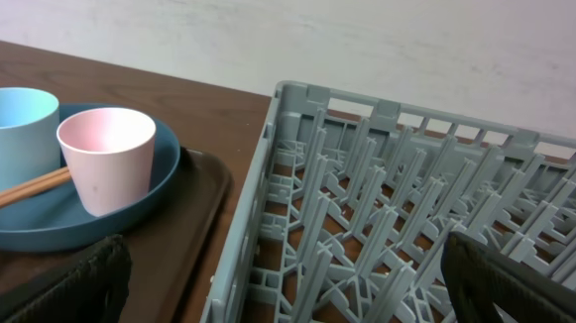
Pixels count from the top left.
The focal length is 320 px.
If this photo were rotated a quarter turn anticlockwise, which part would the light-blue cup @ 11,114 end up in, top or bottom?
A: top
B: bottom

B

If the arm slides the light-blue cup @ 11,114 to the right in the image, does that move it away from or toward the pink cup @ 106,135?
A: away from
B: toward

B

